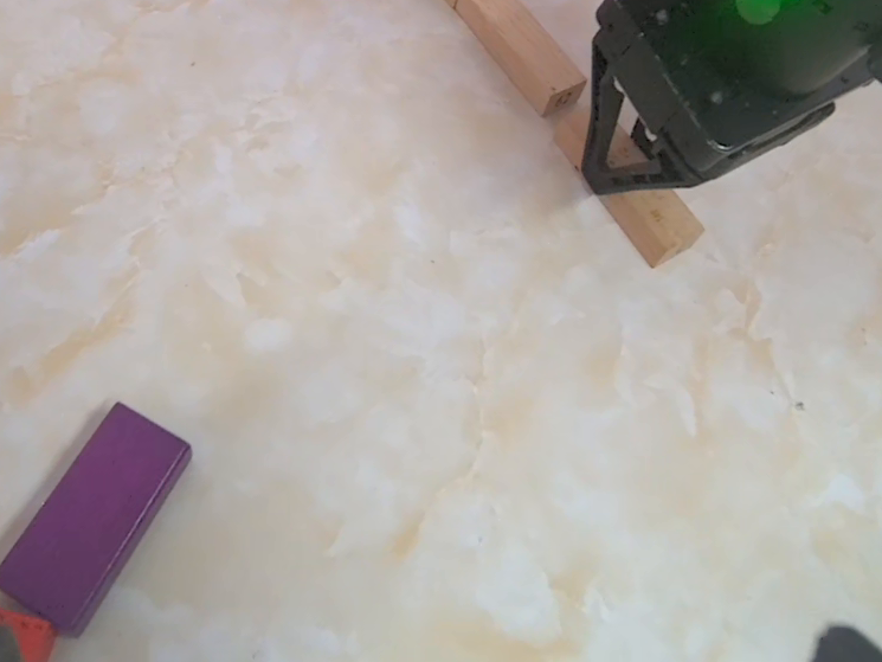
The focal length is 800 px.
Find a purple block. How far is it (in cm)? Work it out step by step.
Pixel: (64, 561)
Edge pixels: (52, 492), (135, 544)
Apparent size = √((135 - 52)² + (544 - 492)²) = 98 px
True size ≈ 3.0 cm
Distance = focal length · true size / apparent size = 800 · 3.0 / 98 = 24.5 cm
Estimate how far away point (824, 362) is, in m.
0.341
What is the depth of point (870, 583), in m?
0.293
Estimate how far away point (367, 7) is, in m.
0.404
